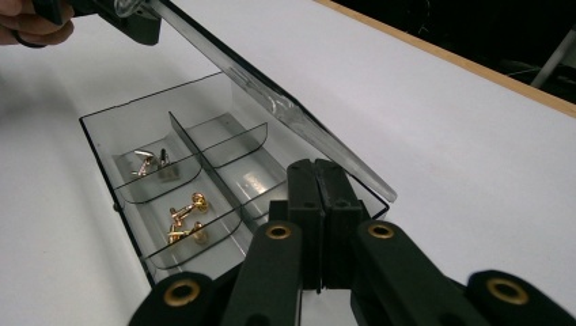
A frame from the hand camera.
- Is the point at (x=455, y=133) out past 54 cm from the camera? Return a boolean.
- False
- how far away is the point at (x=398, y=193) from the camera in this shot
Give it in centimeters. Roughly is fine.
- Close to 23 cm.
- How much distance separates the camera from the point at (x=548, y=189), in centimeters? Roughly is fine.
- It's roughly 24 cm from the lens.
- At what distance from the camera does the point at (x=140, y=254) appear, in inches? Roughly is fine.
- Looks like 6 in.
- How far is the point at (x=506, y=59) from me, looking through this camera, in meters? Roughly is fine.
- It's roughly 1.71 m from the lens.
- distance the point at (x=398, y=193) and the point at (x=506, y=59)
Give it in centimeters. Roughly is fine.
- approx 200 cm
